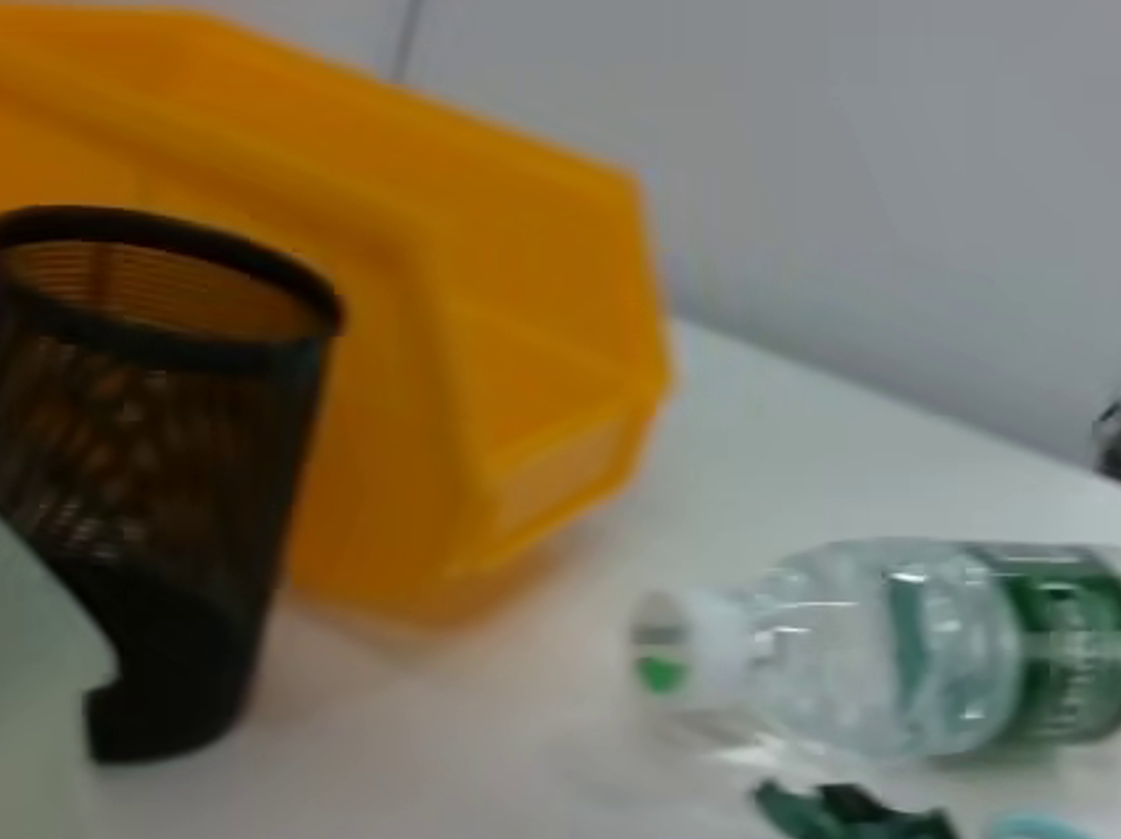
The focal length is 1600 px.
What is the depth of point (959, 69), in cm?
78.2
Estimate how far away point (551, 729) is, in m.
0.42
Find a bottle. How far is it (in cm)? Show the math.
Position in the image: (896, 648)
Edges: (915, 540), (915, 756)
Size in pixels = 756 - 540 = 216 px
Real size ~ 5.9 cm
Depth = focal length * real size / size in pixels = 1600 * 5.9 / 216 = 43.7 cm
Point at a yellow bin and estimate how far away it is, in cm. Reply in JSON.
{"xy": [498, 366], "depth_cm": 52.8}
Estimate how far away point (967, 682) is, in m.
0.43
